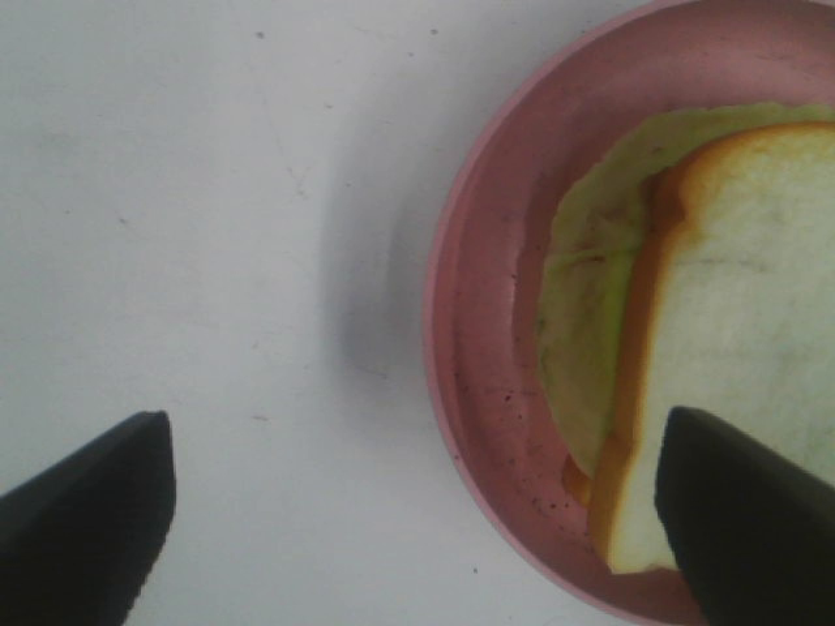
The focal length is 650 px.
my fingertips and the pink plate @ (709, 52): how far apart? Measure in millimetres. Number only.
Answer: 175
